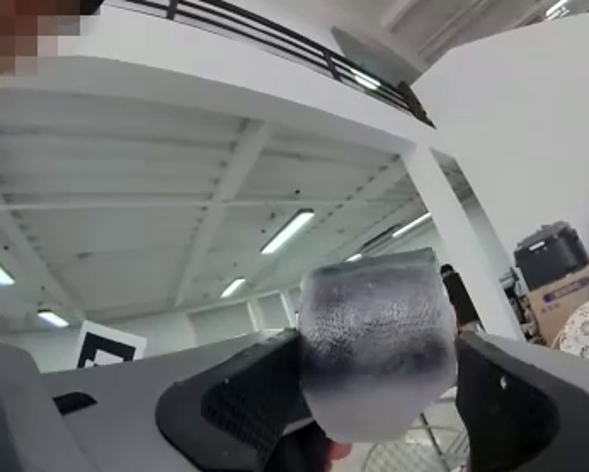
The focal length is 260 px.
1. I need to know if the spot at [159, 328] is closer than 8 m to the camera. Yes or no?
Yes
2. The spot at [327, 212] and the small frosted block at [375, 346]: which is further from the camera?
spot at [327, 212]
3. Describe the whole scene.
A dark gripper holds a cloudy, pale block in a large indoor space, seen at a tilted angle. Above are a white ceiling with beams and lit tube lights, and an upper level with a railing. A card with a black-and-white square pattern is on the left, and a dark case sits on a box on the right.
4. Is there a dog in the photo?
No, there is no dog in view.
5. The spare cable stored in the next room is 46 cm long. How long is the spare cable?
46 cm
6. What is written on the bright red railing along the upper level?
The railing is black, with no visible writing.
